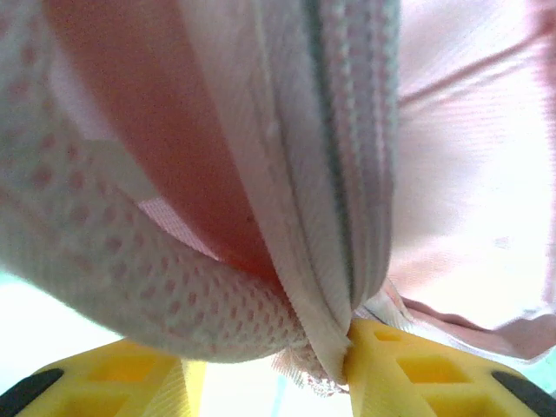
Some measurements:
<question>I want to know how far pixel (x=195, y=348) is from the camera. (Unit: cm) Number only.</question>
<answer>6.0</answer>
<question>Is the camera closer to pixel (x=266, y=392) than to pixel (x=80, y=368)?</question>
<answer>no</answer>
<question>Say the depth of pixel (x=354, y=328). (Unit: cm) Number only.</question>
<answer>8.4</answer>
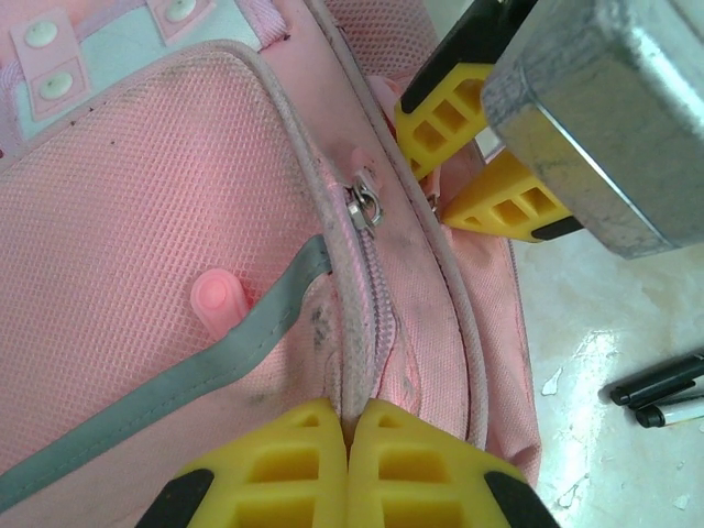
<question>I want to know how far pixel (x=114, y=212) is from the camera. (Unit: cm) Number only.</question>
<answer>12.0</answer>
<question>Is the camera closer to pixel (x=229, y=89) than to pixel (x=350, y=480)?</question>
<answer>no</answer>
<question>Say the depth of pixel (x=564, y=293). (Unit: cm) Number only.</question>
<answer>22.6</answer>
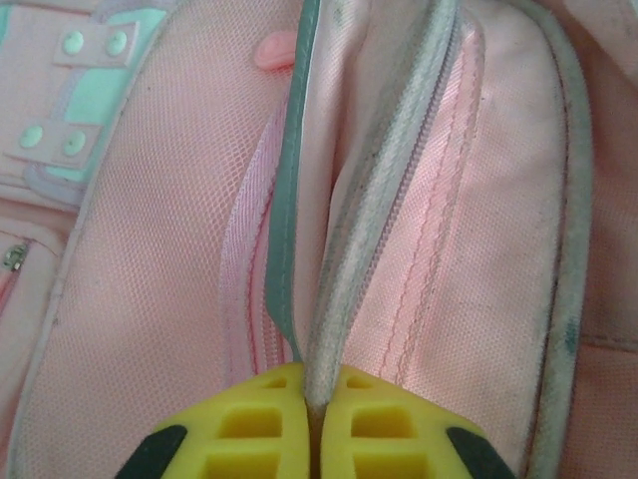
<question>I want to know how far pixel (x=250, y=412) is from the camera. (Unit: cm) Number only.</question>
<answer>7.2</answer>
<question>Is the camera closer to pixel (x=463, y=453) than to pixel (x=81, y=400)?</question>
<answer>yes</answer>
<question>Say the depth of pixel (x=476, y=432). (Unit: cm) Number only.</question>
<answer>6.3</answer>
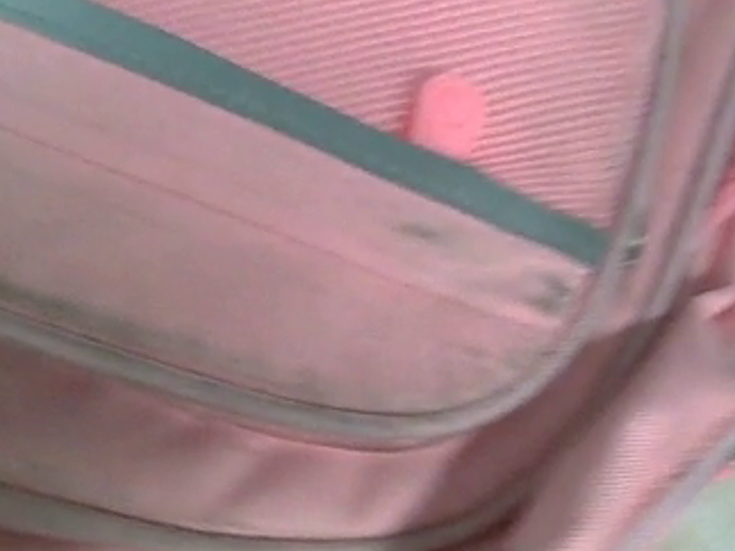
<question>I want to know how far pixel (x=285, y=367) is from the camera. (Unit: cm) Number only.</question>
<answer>15.1</answer>
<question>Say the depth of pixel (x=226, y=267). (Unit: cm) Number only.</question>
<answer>15.1</answer>
